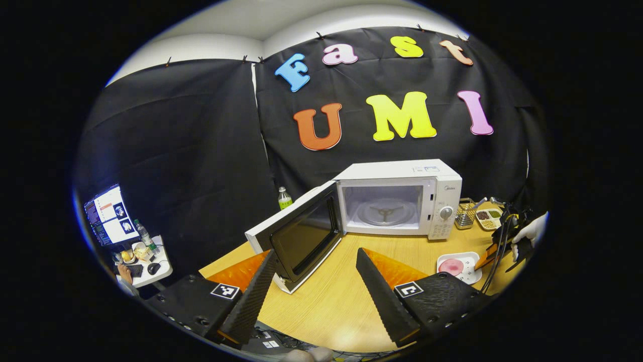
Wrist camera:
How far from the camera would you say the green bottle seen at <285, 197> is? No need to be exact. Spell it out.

Sixty-six centimetres

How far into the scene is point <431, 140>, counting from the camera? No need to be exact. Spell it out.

Sixty-five centimetres

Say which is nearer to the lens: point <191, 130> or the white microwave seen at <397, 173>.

The white microwave seen at <397, 173>

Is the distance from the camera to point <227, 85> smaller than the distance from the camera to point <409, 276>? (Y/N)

N

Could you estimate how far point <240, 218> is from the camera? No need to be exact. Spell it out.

Ninety-two centimetres

